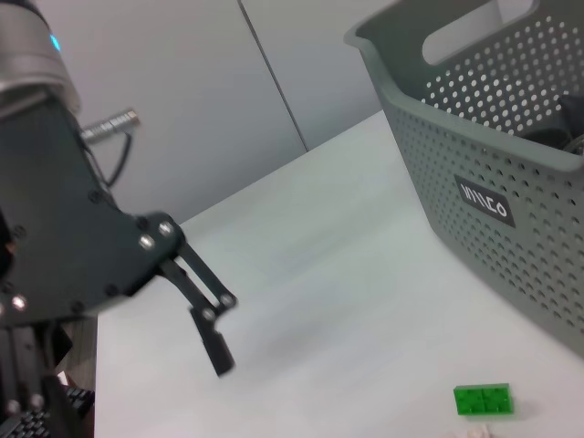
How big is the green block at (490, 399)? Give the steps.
True span ≈ 3.2 cm
Endpoints: (456, 401), (511, 398)
Span in pixels = √((511 - 456)² + (401 - 398)²) = 55 px
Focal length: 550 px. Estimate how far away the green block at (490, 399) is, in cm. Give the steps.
Depth = focal length × true span / span in pixels = 550 × 3.2 / 55 = 32.0 cm
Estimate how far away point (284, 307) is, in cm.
51.1
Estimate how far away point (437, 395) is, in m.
0.362
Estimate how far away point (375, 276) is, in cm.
49.2
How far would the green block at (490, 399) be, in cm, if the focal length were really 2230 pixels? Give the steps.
Depth = focal length × true span / span in pixels = 2230 × 3.2 / 55 = 129.7 cm
